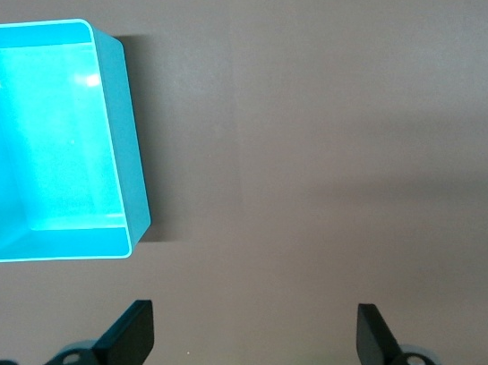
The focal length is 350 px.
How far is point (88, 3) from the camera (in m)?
0.503
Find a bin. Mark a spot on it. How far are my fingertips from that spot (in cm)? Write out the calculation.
Where the fingertips would meet: pixel (255, 322), depth: about 16.4 cm
Bin: pixel (123, 142), depth: about 51.4 cm
Ahead = object depth - fingertip depth = 51.4 - 16.4 = 35.0 cm
Right of the fingertips: about -21.9 cm
Down from the fingertips: about -13.5 cm
Total distance = sqrt(ahead^2 + right^2 + down^2) = sqrt(35.0^2 + (-21.9)^2 + (-13.5)^2) = 43.4 cm
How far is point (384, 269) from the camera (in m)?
0.608
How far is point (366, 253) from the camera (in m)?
0.600
